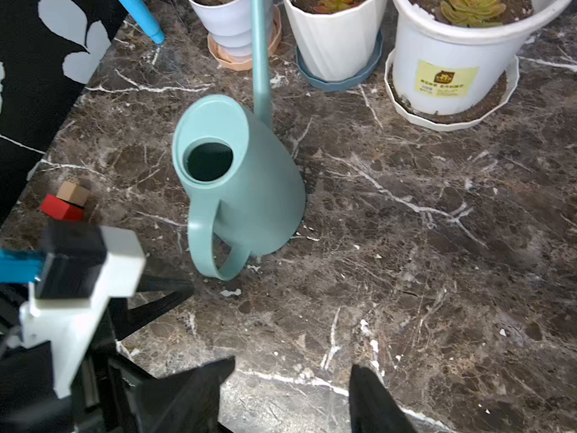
Need to align with the teal watering can at x=234, y=166: what's my horizontal and vertical correction?
Answer: 4.2 cm to the left / 1.4 cm up
How far is the teal watering can at x=234, y=166 beyond where the jaws currently end, along the gripper axis?
Answer: 17.7 cm
